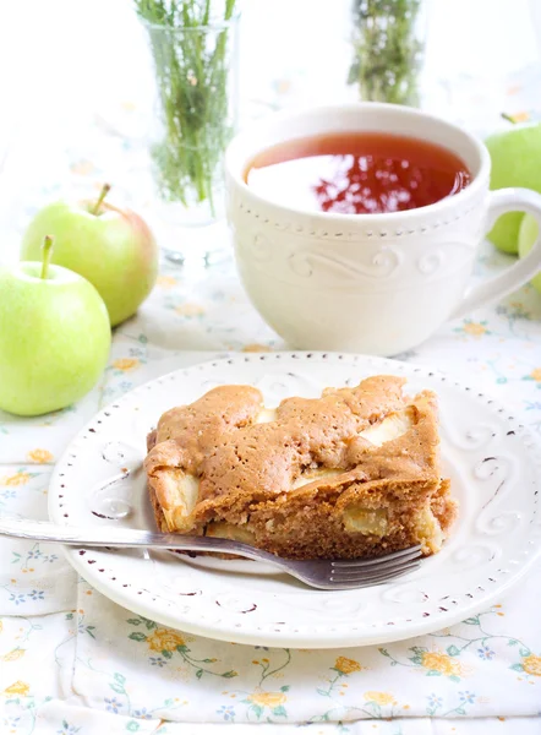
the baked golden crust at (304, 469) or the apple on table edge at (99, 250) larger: The baked golden crust
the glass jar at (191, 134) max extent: 4.1 inches
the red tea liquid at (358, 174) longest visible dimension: 3.7 inches
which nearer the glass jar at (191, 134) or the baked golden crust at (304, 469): The baked golden crust
